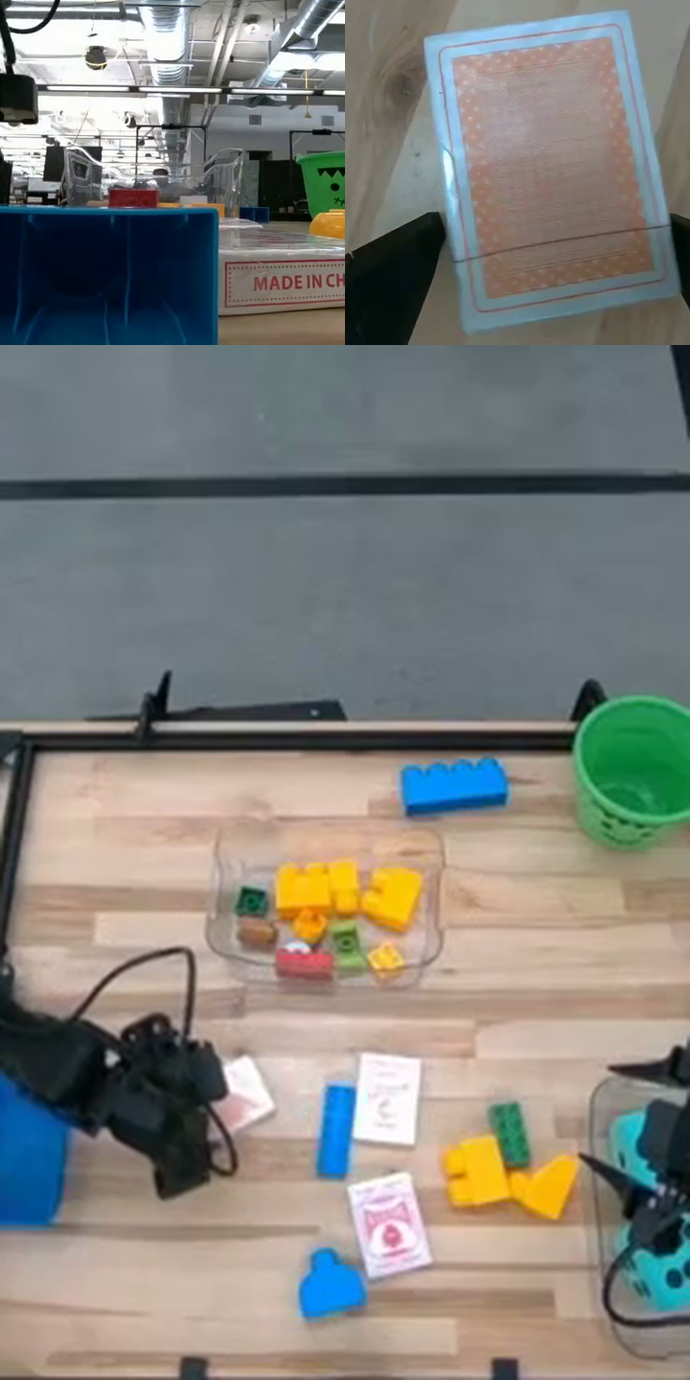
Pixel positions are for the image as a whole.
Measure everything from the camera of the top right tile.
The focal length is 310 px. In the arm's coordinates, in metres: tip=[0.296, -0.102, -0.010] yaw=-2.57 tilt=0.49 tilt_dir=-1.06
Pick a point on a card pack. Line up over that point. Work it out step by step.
Card pack: at (551, 152)
Where the gripper would land: (554, 229)
Gap right in the image ≈ -0.001 m
Gap up in the image ≈ 0.024 m
Image right, in the arm's axes = (cos(yaw), sin(yaw)) = (cos(-2.57), sin(-2.57)) = (-0.841, -0.541)
Image up, in the arm's axes = (-sin(yaw), cos(yaw)) = (0.541, -0.841)
Move = gap right × image right + gap up × image up = -0.001 × (-0.841, -0.541) + 0.024 × (0.541, -0.841) = (0.014, -0.020) m
New position = tip + move = (0.296, -0.102) + (0.014, -0.020) = (0.310, -0.122) m
Distance to move = √(0.014² + (-0.020)²) = 0.024 m
Already lined up (within 0.02 m)? 0.024 ≥ 0.02, so no
